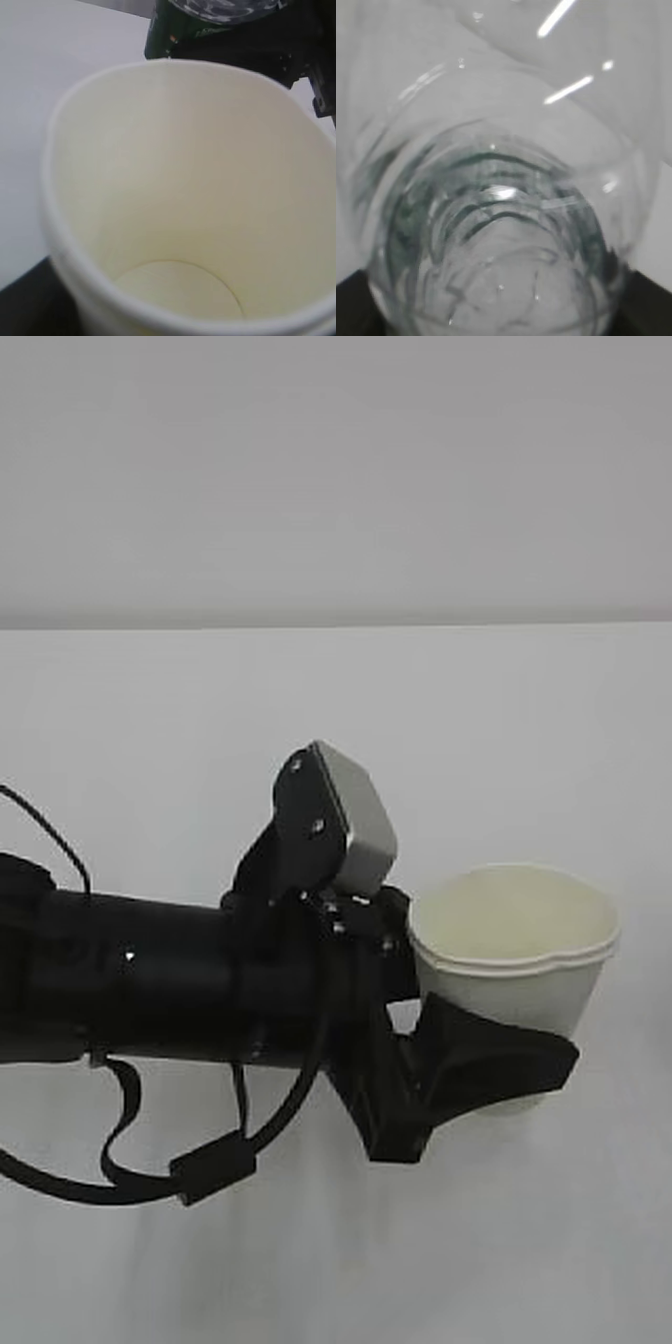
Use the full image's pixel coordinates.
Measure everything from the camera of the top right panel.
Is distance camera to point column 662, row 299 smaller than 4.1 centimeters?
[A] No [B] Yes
A
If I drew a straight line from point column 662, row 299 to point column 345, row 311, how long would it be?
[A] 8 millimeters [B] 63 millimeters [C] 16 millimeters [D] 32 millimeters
B
